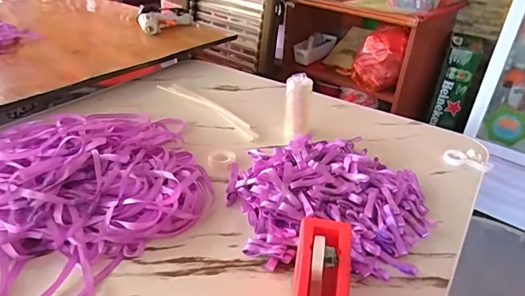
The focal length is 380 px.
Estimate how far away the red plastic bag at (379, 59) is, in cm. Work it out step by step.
Endpoints: (387, 26), (369, 92)
Physical size ≈ 28.9 cm
Size in the image = √((387 - 369)² + (92 - 26)²) = 68 px
Depth = focal length × physical size / size in the image = 380 × 28.9 / 68 = 161.5 cm
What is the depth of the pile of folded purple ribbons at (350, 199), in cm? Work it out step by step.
Endpoints: (226, 204), (425, 205)
Physical size ≈ 29.5 cm
Size in the image = √((425 - 226)² + (205 - 204)²) = 199 px
Depth = focal length × physical size / size in the image = 380 × 29.5 / 199 = 56.3 cm
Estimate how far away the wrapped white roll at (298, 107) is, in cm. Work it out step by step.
Endpoints: (299, 73), (296, 136)
Physical size ≈ 12.0 cm
Size in the image = √((299 - 296)² + (136 - 73)²) = 63 px
Depth = focal length × physical size / size in the image = 380 × 12.0 / 63 = 72.4 cm
